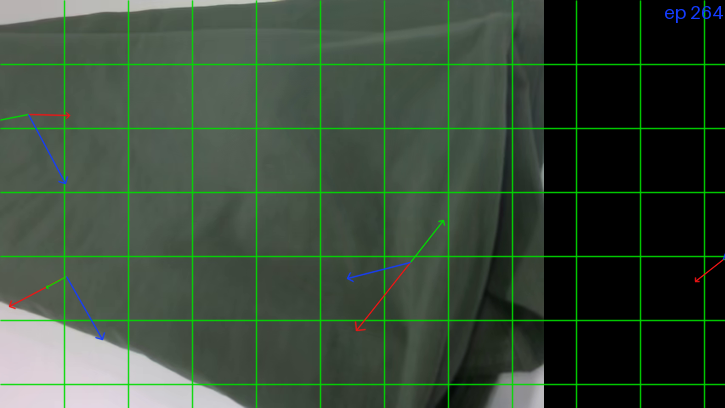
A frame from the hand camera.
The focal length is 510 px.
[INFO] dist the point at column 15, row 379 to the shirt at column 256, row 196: 16.6 cm
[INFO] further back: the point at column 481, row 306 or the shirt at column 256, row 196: the shirt at column 256, row 196
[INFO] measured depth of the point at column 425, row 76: 28.4 cm
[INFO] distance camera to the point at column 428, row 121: 27.0 cm
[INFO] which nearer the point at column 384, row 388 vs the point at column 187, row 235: the point at column 384, row 388
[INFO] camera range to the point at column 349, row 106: 29.0 cm
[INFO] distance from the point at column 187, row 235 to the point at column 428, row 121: 14.3 cm
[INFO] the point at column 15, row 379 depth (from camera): 28.5 cm
